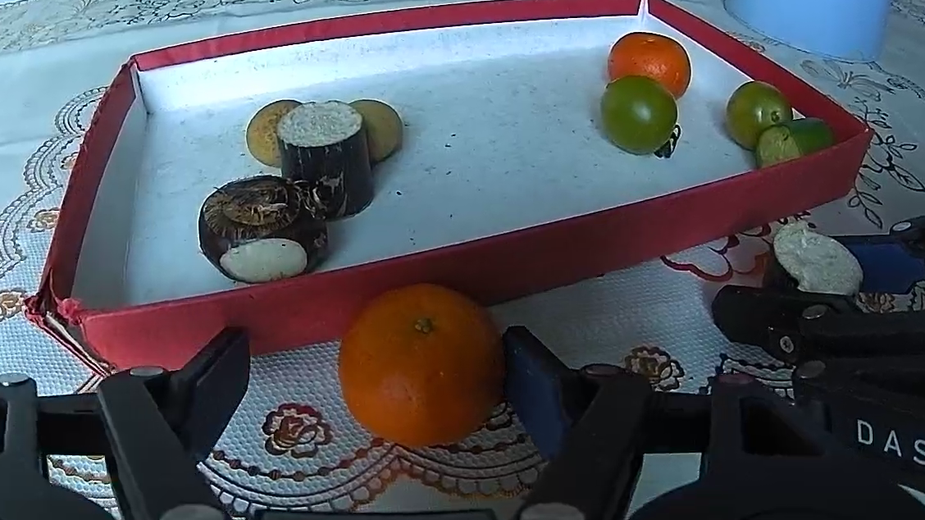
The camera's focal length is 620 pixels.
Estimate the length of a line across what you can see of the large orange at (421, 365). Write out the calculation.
Physical size ~ 4.0 cm
Edges: (410, 286), (432, 445)
Size in pixels = sqrt((432 - 410)**2 + (445 - 286)**2) = 161 px
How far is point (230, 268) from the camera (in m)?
0.189
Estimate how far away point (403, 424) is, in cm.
13.5
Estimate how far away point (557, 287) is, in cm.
19.3
